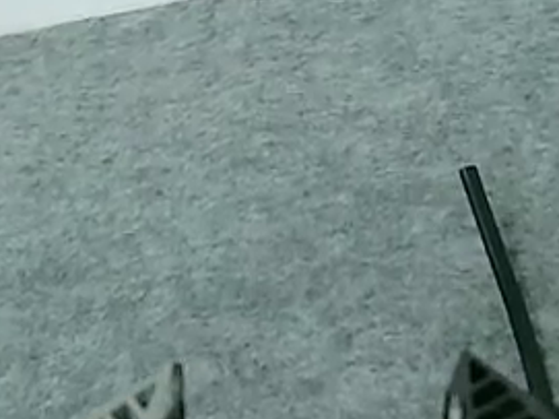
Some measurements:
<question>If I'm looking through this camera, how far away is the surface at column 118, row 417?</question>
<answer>11.2cm</answer>
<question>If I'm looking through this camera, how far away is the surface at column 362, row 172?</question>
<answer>32.4cm</answer>
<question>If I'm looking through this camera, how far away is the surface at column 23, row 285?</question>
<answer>32.2cm</answer>
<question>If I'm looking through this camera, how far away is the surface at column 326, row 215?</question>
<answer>31.0cm</answer>
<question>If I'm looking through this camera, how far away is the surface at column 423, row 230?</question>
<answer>29.5cm</answer>
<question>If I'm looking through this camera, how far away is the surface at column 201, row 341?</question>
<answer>28.0cm</answer>
